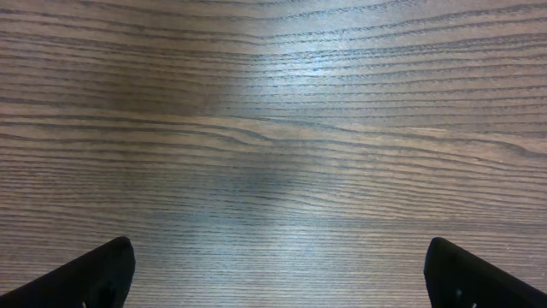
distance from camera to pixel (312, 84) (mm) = 184
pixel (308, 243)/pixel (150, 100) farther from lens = pixel (308, 243)
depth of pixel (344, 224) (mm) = 219
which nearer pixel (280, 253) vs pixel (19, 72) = pixel (19, 72)
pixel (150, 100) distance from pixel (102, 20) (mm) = 51
